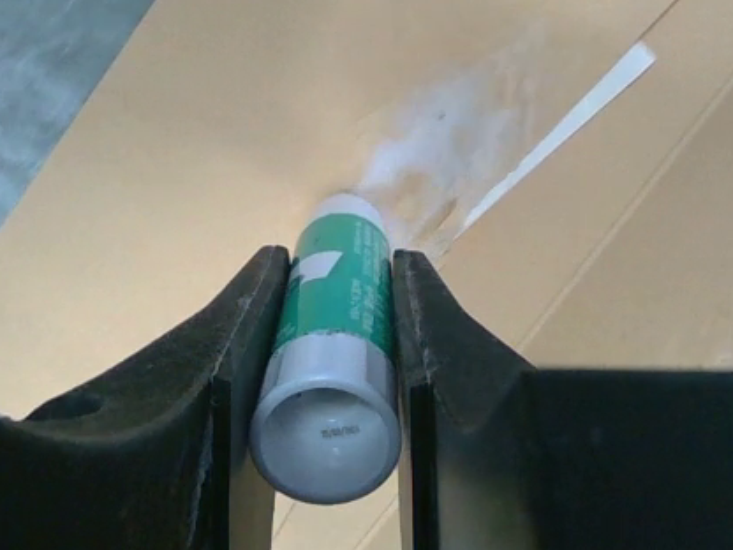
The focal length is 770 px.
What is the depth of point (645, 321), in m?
0.173
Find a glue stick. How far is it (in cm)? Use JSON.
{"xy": [326, 432], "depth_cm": 10.1}
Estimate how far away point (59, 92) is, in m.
0.168
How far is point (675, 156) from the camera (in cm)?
16.8
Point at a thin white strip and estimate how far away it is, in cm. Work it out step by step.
Position in the image: (638, 59)
Edge pixels: (478, 219), (649, 49)
Size in the image = √((649 - 478)² + (219 - 49)²) = 241 px
Actual size ≈ 5.2 cm
Distance from the camera = focal length · actual size / size in the image = 770 · 5.2 / 241 = 16.6 cm
